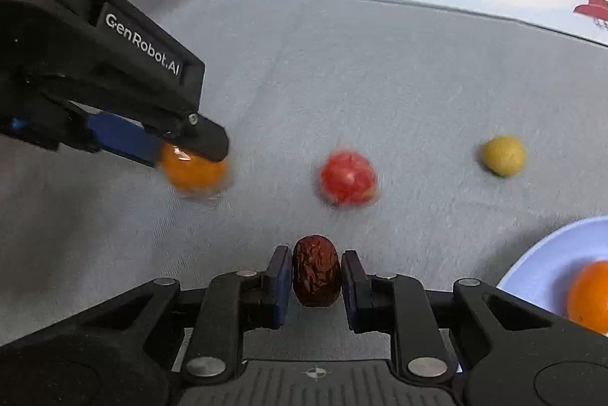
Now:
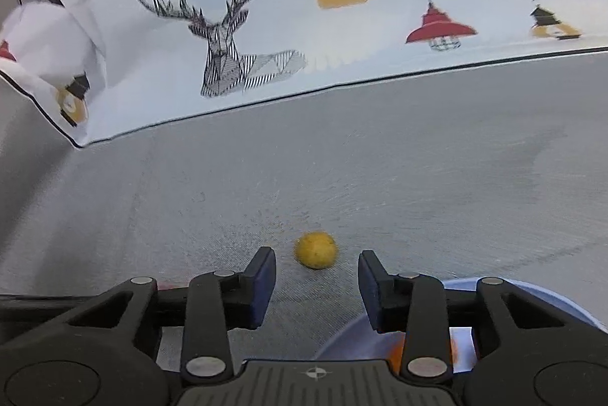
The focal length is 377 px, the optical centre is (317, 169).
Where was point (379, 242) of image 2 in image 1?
[559, 171]
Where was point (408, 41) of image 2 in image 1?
[575, 11]
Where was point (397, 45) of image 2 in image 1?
[566, 10]
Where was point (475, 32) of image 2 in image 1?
out of view
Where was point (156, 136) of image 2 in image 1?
[309, 3]
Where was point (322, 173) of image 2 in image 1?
[503, 90]
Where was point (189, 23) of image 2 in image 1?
out of view
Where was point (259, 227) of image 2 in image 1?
[436, 118]
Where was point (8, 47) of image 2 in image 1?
out of view
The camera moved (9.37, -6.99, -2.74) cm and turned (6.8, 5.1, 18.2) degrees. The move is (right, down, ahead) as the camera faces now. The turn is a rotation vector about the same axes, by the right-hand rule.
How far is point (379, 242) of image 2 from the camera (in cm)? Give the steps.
Match in image 1: (559, 171)
Lens distortion: too large to triangulate
Depth ≈ 25.3 cm
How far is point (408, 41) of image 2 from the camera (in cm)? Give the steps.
Match in image 1: (575, 11)
Lens distortion: too large to triangulate
Depth ≈ 38.7 cm
